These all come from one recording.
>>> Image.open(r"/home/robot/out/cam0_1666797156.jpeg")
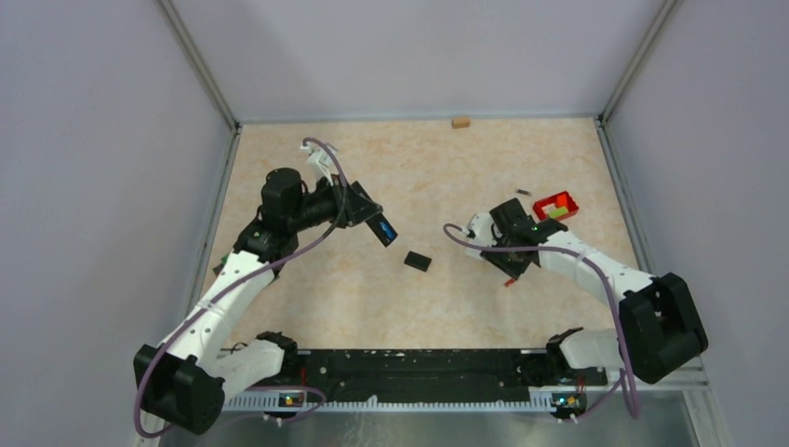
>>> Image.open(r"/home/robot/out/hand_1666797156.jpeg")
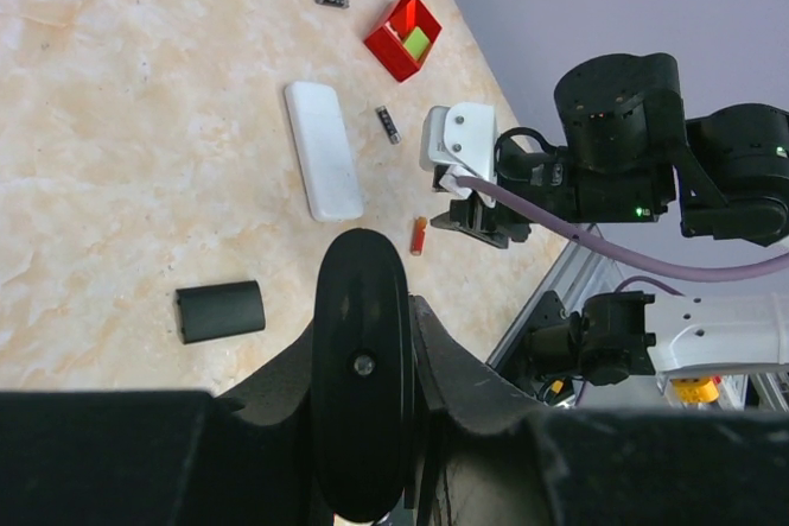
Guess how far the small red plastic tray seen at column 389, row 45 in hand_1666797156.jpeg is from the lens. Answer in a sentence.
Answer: The small red plastic tray seen at column 389, row 45 in hand_1666797156.jpeg appears at a camera distance of 565 millimeters.
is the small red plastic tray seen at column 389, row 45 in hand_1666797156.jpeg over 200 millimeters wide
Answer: nope
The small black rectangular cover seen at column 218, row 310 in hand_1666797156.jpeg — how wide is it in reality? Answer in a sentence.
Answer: A grasp on the small black rectangular cover seen at column 218, row 310 in hand_1666797156.jpeg requires a jaw opening of about 39 millimeters.
